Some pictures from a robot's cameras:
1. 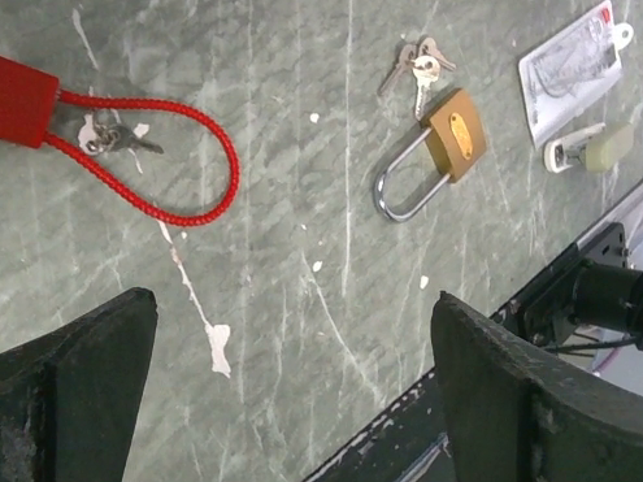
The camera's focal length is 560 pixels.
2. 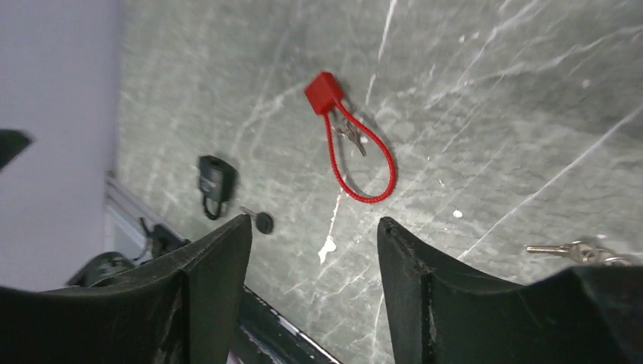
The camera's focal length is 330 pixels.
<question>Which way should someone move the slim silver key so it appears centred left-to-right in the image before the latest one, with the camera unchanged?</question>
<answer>Left</answer>
